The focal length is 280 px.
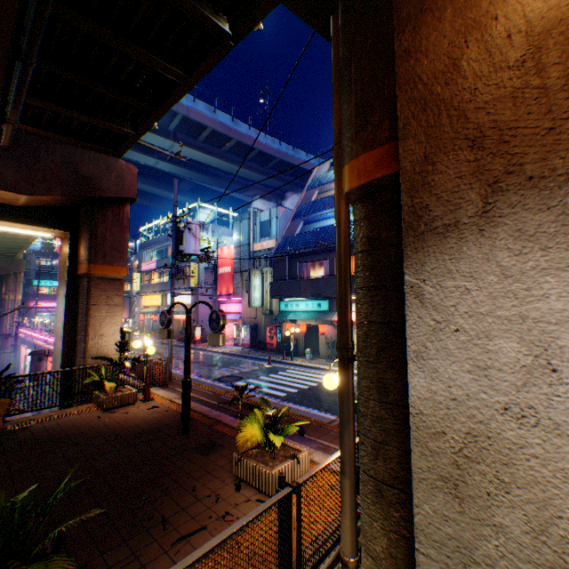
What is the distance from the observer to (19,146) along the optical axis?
29.4 ft

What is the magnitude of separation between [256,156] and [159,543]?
4196 centimetres

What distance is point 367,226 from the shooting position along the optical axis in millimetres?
3172

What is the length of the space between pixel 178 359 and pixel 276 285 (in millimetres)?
8918

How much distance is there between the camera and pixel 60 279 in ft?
38.0

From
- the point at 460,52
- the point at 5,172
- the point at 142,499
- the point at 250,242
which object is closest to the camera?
the point at 460,52

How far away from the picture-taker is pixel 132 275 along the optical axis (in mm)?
48250

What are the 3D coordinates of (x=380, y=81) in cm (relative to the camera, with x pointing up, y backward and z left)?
(221, -310, -104)

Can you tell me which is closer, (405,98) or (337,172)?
(405,98)

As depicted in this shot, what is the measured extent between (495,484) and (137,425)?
8506mm

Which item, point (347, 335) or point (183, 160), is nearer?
point (347, 335)

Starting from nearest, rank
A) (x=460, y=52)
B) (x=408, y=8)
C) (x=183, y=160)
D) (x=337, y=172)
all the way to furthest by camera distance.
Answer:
(x=460, y=52) → (x=408, y=8) → (x=337, y=172) → (x=183, y=160)

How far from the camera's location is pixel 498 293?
2.03 m

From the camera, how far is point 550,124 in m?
1.90

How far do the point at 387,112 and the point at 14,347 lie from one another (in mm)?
39129

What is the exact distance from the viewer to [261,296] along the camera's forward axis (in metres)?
25.5

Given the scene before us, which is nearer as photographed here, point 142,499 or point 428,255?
point 428,255

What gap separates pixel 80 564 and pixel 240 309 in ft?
81.9

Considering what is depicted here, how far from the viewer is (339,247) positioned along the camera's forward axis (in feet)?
12.4

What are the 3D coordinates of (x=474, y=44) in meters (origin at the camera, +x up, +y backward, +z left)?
(1.89, -2.23, -1.49)

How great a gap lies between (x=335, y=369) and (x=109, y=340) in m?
11.3

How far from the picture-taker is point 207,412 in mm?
8664

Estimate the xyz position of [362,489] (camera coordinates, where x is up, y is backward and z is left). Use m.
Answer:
(-2.22, -3.09, -0.84)
